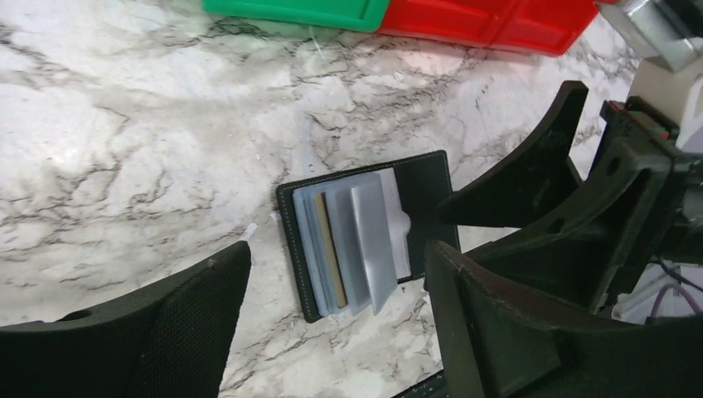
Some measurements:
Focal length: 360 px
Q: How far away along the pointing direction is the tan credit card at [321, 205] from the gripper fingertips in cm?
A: Approximately 8.3cm
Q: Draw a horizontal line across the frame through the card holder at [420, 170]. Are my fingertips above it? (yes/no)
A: No
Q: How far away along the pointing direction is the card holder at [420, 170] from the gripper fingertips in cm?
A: Approximately 14.0cm
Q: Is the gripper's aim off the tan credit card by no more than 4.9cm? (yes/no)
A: No
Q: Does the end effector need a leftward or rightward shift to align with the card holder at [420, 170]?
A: Right
